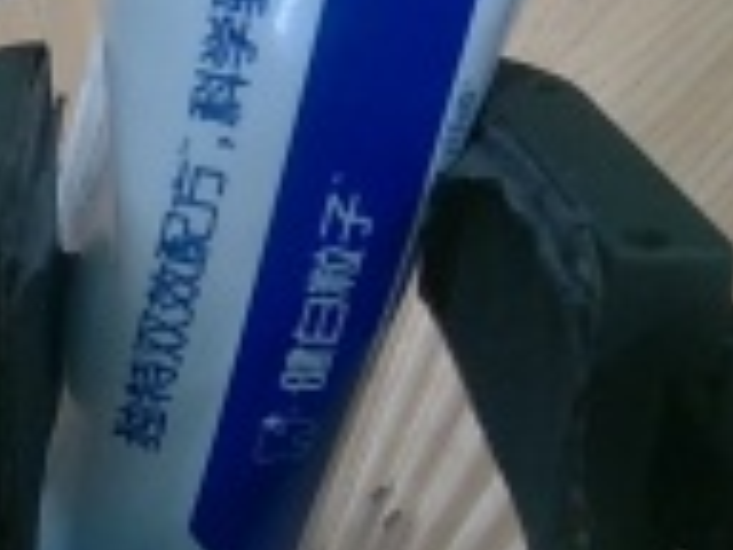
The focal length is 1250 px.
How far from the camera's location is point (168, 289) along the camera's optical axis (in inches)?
3.48

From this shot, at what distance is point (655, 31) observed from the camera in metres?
0.272

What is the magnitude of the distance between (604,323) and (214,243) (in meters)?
0.027

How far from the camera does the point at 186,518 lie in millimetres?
95

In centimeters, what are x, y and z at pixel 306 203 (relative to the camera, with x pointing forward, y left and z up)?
(8.7, 0.4, 0.5)

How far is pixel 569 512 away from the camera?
0.280ft

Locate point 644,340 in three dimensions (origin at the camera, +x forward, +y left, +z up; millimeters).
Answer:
(80, -17, -4)

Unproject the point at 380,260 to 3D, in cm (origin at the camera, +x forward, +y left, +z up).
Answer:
(9.0, -0.1, 0.1)

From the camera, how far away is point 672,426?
82mm

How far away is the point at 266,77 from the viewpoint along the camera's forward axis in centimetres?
8.3

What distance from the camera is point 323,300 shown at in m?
0.090

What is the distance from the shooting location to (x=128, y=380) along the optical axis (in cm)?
9.1

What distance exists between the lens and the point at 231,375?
0.091 meters
